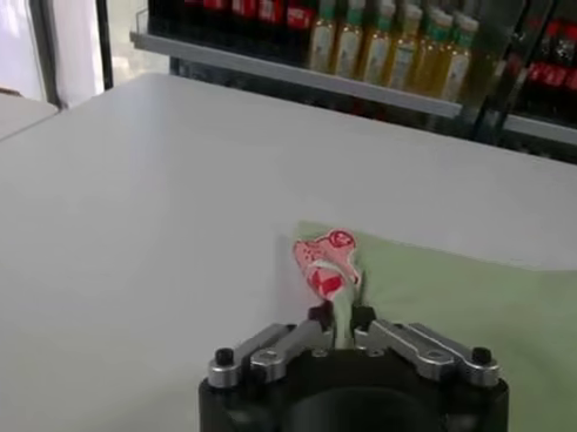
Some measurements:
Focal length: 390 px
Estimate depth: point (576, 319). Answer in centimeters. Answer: 24.7
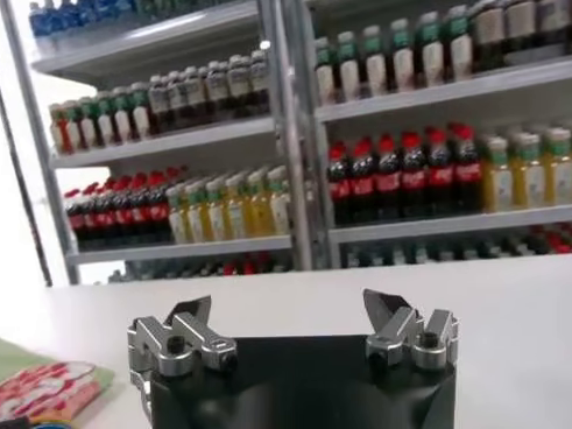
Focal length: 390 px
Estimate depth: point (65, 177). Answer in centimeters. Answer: 218.1
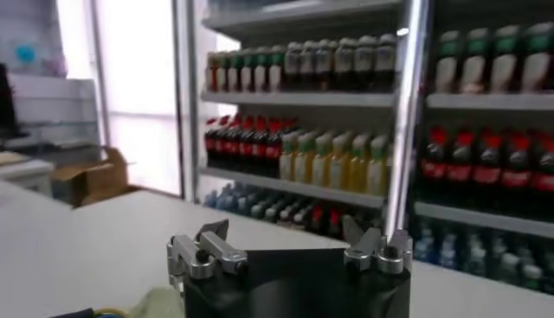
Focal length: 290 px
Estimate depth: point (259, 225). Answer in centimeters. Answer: 55.7
